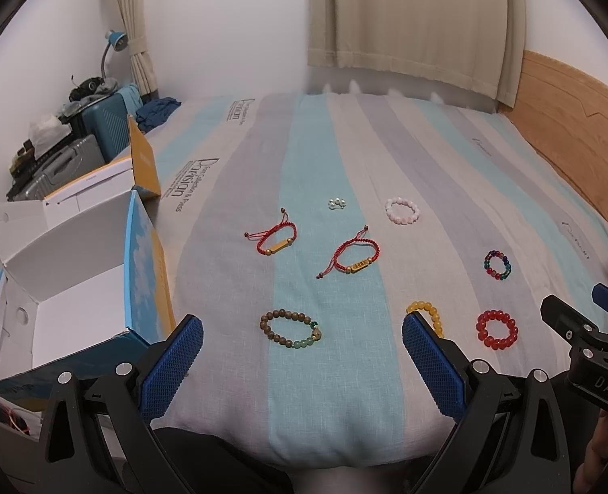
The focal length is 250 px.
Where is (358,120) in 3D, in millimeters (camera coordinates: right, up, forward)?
(208, 478, 834)

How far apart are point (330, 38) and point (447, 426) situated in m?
1.274

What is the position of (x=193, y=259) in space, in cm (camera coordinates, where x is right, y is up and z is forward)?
(-16.7, -1.9, 34.8)

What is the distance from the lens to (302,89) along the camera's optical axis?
1.086 metres

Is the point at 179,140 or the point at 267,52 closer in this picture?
the point at 179,140

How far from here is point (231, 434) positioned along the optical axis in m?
0.191

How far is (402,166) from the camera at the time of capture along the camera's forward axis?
57.8 cm

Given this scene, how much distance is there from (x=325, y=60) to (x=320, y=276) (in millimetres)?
1017

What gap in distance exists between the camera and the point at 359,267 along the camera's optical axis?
33.2cm

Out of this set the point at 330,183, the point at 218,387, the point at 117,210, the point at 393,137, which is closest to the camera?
the point at 218,387

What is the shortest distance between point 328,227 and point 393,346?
212 millimetres

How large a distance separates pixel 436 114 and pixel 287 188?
96.1cm

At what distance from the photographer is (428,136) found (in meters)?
0.765

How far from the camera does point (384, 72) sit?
1.015m

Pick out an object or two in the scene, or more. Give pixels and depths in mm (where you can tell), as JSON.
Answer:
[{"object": "open white-lined box", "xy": [75, 307]}, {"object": "striped bed cover", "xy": [344, 146], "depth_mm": 661}]

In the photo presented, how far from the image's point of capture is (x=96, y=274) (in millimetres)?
317

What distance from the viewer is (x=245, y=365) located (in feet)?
0.801

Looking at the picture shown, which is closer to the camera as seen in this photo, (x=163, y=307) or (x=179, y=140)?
(x=163, y=307)
